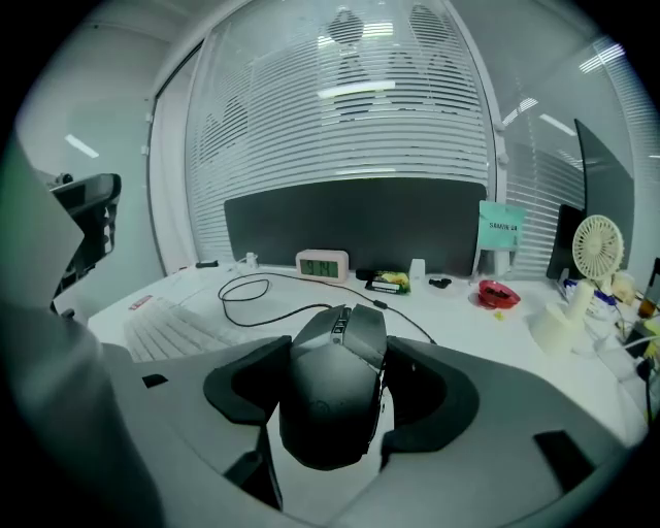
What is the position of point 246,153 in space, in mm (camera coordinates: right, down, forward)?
(-326, -407, 462)

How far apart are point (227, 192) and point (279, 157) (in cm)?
28.6

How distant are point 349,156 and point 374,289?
36.7 centimetres

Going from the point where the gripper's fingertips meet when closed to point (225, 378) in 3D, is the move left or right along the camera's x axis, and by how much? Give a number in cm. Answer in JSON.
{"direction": "left", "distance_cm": 3.8}

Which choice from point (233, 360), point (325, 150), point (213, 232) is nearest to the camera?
point (233, 360)

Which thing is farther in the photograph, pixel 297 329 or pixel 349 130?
pixel 349 130

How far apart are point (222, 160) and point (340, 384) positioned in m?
0.807

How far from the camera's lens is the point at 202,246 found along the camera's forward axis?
0.688 m

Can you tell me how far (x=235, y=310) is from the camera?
292 millimetres

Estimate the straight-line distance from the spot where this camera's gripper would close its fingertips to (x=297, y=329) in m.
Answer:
0.159

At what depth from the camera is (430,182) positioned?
295mm

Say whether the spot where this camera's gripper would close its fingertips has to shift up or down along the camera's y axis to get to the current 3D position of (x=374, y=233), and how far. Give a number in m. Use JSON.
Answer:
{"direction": "up", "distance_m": 0.125}

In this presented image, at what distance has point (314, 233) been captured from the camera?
16.53 inches

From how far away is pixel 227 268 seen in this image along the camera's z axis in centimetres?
53.2

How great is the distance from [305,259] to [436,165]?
1.410 ft

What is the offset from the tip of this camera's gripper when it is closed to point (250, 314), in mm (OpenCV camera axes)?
(-164, 51, 177)

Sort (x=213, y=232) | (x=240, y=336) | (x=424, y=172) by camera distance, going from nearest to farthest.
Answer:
(x=240, y=336), (x=424, y=172), (x=213, y=232)

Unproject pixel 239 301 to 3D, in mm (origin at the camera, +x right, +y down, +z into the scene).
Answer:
(-222, 91, 325)

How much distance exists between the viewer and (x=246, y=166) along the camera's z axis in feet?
1.571

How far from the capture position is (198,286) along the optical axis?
39.7 cm

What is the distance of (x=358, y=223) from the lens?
0.376m

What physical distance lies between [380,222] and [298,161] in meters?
0.319

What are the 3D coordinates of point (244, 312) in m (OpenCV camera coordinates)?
(-0.185, 0.104, 0.286)

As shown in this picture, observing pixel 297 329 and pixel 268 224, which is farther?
pixel 268 224

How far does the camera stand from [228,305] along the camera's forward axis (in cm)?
30.9

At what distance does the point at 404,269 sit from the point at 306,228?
285 millimetres

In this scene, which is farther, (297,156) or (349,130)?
(297,156)
